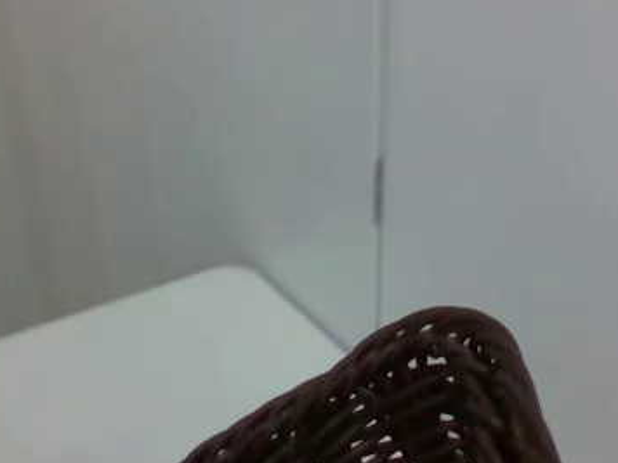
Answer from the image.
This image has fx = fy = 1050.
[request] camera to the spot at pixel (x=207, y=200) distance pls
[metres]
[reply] 0.872 m.
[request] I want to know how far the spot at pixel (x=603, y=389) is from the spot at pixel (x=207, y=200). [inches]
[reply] roughly 17.4 in
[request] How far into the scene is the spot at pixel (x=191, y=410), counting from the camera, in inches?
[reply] That's 26.8 in.
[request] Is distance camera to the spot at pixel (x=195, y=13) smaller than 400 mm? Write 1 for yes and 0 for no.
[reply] 0
